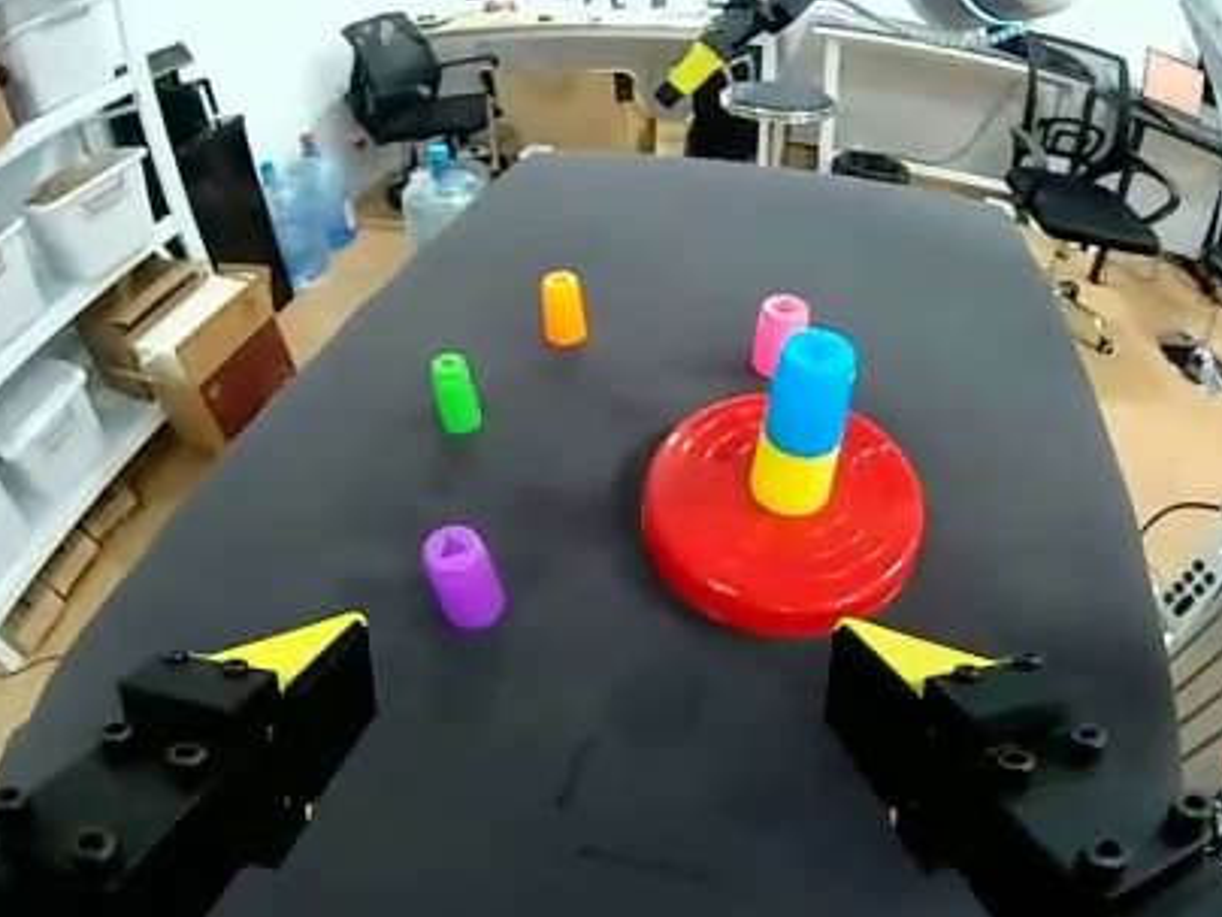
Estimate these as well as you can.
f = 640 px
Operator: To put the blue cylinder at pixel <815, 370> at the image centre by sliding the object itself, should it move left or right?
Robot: left
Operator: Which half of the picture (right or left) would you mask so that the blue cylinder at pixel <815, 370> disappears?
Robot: right
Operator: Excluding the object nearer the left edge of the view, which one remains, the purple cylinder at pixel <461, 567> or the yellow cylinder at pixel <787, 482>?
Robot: the yellow cylinder
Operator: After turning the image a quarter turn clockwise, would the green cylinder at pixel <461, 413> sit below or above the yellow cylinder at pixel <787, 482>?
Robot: above
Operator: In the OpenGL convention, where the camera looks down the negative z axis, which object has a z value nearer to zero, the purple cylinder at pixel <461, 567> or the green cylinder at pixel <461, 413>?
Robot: the purple cylinder
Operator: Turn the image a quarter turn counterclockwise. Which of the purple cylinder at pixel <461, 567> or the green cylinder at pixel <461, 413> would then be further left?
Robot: the green cylinder
